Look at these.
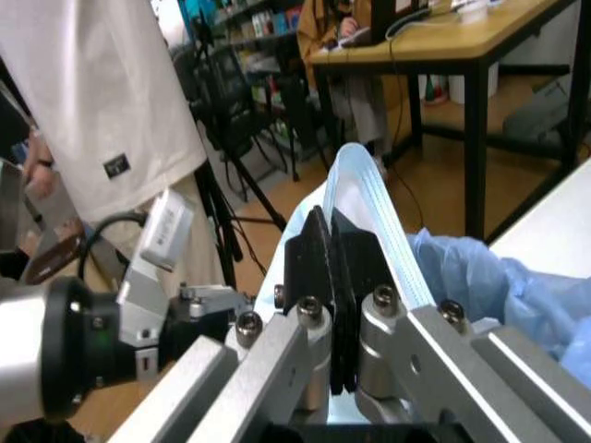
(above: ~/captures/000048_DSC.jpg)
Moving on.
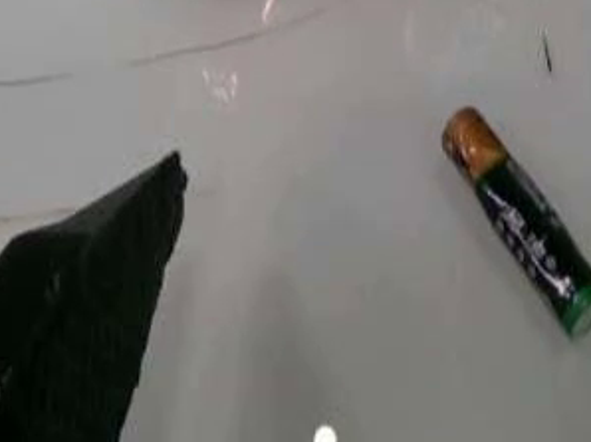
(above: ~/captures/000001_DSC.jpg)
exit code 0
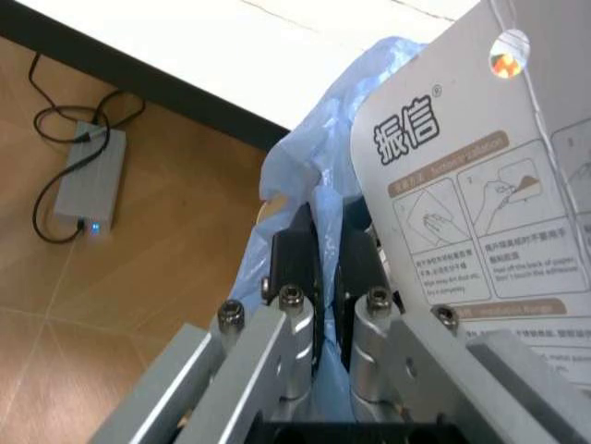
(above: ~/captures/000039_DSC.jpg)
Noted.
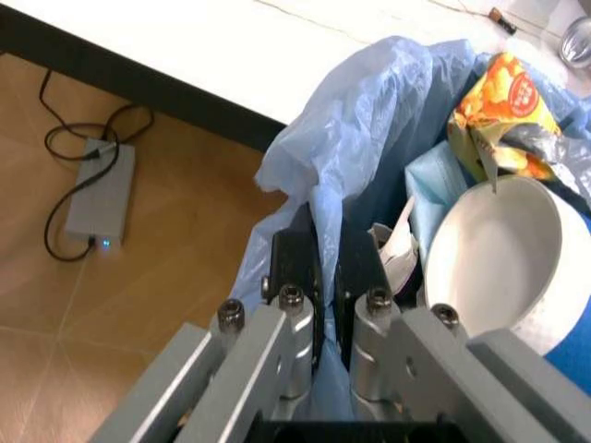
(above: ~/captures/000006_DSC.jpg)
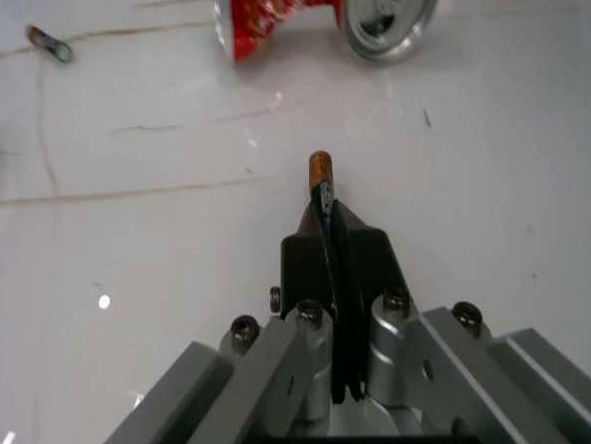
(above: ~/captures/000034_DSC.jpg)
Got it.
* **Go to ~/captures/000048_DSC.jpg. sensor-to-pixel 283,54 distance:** 6.3ft.
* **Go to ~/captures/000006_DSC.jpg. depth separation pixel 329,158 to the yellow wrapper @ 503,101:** 0.1ft.
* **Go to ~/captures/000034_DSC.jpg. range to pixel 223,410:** 0.2ft.
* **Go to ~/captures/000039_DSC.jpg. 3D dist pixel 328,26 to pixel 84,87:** 3.4ft.
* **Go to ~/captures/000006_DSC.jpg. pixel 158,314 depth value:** 2.8ft.
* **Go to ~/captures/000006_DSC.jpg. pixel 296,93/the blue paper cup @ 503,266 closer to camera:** The blue paper cup @ 503,266.
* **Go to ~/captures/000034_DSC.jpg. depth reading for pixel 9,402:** 0.4ft.
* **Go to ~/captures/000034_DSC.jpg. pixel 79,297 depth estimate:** 0.5ft.
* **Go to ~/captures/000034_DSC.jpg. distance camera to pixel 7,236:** 0.6ft.
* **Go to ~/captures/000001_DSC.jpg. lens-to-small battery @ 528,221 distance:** 0.4ft.
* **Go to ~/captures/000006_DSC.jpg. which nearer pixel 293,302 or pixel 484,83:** Pixel 293,302.
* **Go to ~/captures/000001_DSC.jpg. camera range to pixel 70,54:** 0.6ft.
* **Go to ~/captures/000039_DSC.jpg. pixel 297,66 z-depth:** 0.9ft.
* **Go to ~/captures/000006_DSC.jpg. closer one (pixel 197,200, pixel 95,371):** Pixel 95,371.
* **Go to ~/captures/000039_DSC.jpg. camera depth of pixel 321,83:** 0.9ft.
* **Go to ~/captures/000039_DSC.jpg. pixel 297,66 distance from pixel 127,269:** 2.6ft.
